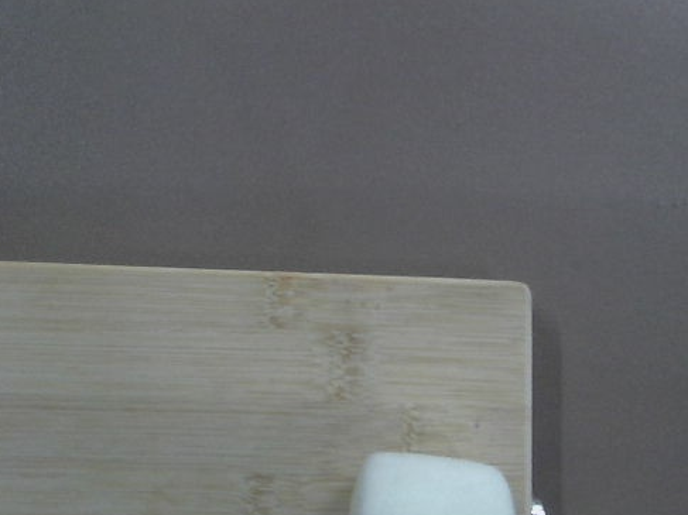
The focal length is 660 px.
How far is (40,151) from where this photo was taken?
20.5 cm

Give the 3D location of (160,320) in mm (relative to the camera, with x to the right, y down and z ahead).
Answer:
(-49, 17, 178)

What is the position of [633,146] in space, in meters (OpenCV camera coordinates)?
(0.090, -0.035, 0.203)

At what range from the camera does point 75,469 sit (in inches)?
6.75

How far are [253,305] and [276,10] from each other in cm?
9.7

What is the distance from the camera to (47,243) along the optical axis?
199 millimetres

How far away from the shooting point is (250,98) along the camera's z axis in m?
0.208

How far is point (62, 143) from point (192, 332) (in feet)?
0.249

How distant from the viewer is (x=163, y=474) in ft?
0.560

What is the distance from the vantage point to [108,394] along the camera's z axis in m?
0.175

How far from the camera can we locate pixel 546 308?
193 millimetres

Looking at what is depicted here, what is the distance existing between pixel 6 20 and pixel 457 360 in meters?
0.174

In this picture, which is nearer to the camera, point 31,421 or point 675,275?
point 31,421

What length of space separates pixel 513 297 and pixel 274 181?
79 mm

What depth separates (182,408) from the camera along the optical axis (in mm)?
174

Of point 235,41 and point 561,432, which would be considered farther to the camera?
point 235,41

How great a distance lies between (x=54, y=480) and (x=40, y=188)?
8.6 cm

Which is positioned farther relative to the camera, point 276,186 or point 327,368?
point 276,186

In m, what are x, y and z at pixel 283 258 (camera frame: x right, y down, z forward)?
(-0.018, 0.000, 0.197)

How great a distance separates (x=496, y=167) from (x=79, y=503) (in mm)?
151

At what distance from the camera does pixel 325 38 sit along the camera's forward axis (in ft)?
0.693
